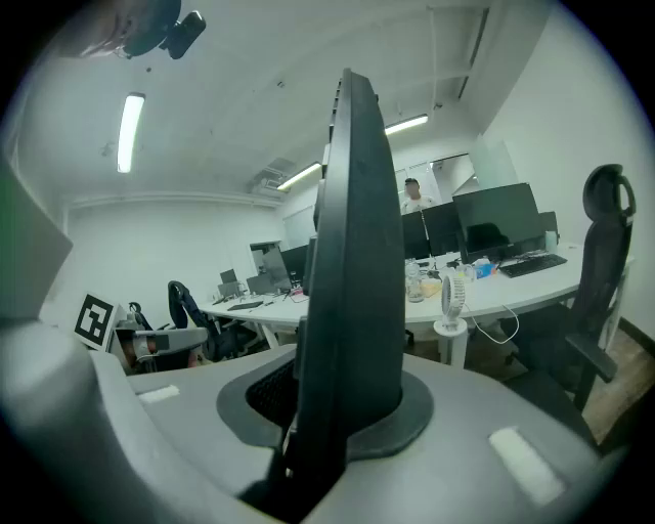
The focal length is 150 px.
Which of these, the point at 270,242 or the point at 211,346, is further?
the point at 270,242

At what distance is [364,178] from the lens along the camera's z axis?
6.6 centimetres

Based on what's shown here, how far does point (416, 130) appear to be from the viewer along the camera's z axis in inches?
100.16

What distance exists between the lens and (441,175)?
2.59m

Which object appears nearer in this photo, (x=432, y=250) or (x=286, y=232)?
(x=432, y=250)

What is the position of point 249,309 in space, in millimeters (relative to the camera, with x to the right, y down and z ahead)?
(-740, 432, 1332)

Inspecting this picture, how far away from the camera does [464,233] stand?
750 millimetres

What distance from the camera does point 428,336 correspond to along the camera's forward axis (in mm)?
1533

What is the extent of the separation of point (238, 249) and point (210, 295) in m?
1.28

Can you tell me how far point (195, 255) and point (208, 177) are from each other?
1808 mm

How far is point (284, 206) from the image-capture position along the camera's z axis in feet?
15.00

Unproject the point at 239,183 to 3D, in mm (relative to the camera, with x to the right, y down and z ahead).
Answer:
(-2345, -2141, 3530)

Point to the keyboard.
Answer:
[534,265]

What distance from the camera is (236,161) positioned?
275.9 cm

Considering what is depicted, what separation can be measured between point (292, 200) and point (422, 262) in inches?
163.59

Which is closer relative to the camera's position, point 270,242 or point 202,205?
point 202,205

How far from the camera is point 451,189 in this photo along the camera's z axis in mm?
2563

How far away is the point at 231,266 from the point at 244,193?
1780 millimetres
